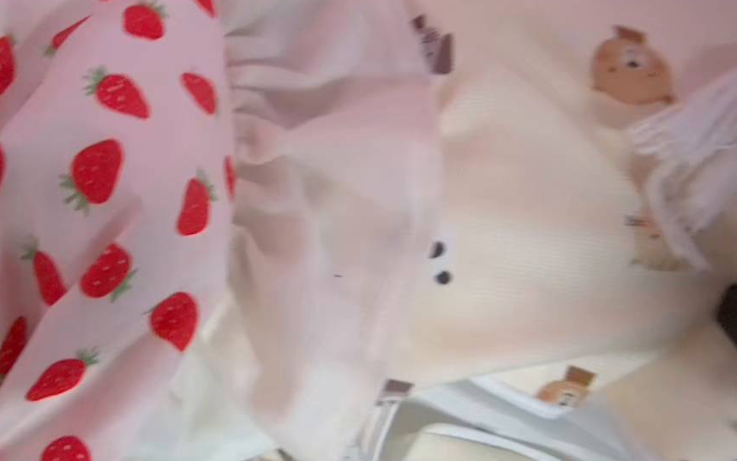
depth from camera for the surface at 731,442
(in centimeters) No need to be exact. 23 cm
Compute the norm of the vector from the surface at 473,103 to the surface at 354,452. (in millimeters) 160 mm
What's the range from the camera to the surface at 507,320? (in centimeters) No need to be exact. 23 cm
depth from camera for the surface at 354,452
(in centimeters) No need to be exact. 29 cm
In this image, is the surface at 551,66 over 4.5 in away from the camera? yes
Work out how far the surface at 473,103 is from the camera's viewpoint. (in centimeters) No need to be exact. 24 cm
